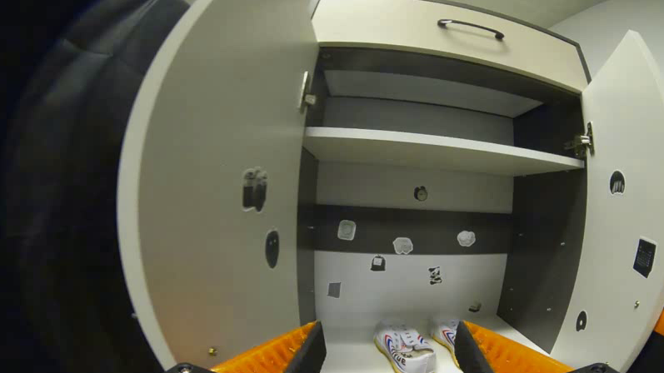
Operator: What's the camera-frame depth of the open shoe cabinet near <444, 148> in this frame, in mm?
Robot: 384 millimetres
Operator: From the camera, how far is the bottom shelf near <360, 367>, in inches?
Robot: 16.0 inches
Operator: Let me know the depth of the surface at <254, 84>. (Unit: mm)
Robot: 213 millimetres
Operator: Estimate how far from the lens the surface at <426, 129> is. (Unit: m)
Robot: 0.647 metres
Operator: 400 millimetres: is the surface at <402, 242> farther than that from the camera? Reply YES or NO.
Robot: YES
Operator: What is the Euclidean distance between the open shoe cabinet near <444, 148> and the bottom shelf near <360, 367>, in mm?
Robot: 488 millimetres
